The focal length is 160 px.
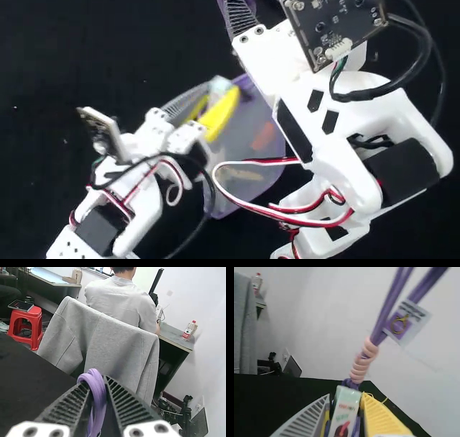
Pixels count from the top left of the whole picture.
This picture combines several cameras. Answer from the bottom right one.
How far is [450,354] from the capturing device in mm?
618

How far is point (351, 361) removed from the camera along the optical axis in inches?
38.50

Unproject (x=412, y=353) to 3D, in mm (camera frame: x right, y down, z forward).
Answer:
(308, 16, 712)

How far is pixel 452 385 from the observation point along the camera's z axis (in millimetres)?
610

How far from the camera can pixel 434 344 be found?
65.8cm

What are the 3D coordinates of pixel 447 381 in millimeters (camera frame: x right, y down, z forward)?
(403, 120, 621)

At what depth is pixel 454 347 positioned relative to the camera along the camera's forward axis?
60.9 cm

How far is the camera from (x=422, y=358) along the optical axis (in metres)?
0.686

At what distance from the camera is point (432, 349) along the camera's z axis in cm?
66.0

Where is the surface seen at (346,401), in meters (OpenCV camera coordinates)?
(0.003, 0.046, 0.143)

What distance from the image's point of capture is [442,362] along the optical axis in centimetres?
63.8

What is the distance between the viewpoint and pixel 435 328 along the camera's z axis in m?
0.656
